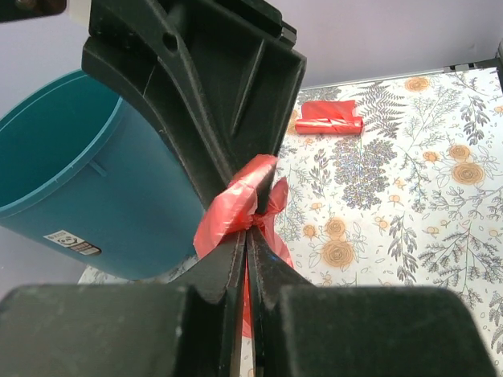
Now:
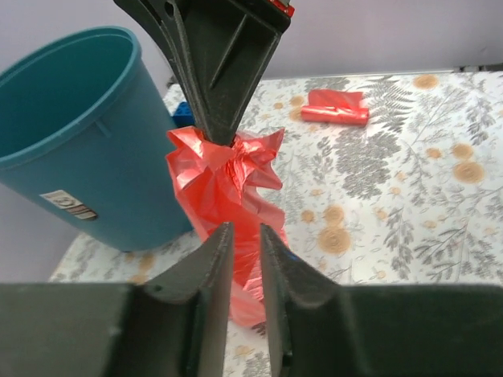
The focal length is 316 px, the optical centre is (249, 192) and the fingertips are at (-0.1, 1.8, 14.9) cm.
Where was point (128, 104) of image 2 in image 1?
[121, 143]
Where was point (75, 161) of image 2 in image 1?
[74, 202]
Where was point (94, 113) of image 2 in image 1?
[87, 155]
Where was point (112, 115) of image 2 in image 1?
[106, 155]
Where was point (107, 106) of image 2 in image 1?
[99, 147]
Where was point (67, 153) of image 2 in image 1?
[65, 196]
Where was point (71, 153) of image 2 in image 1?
[68, 195]
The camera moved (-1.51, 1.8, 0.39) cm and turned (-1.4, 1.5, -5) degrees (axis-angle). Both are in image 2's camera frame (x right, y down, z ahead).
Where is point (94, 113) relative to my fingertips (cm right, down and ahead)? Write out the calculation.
Same point in image 1: (87, 155)
Lens distortion: small
Without the rotation = (87, 155) rotated by (1.4, -1.5, 5) degrees = (80, 132)
Parallax in y = 132 - 113 = 19 px
Pixels from centre = 132 - 192 = -60 px
Depth = (focal length · move down - pixels from centre · move ahead) / parallax = (316 · 1.8 - (-60) · 0.39) / 19 = (568.8 - (-23.4)) / 19 = 592.2 / 19 = 31.2 cm
Right of the camera = (x - centre x) · depth / focal length = (94 - 249) · 31.2 / 316 = -15.3 cm
Down from the camera = (y - centre y) · depth / focal length = (113 - 192) · 31.2 / 316 = -7.8 cm
Offset = (right, down, depth) - fingertips = (-15.3, -7.8, 31.2) - (-0.1, 1.8, 14.9) = (-15.2, -9.6, 16.3) cm
Between the fingers? no
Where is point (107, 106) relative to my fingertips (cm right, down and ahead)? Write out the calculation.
Same point in image 1: (99, 147)
Lens distortion: small
Without the rotation = (99, 147) rotated by (1.4, -1.5, 5) degrees = (93, 125)
Parallax in y = 125 - 106 = 19 px
Pixels from centre = 125 - 192 = -67 px
Depth = (focal length · move down - pixels from centre · move ahead) / parallax = (316 · 1.8 - (-67) · 0.39) / 19 = (568.8 - (-26.13)) / 19 = 594.93 / 19 = 31.3 cm
Right of the camera ≈ -14.2 cm
Down from the camera ≈ -8.6 cm
Offset = (right, down, depth) - fingertips = (-14.2, -8.6, 31.3) - (-0.1, 1.8, 14.9) = (-14.1, -10.4, 16.4) cm
Between the fingers? no
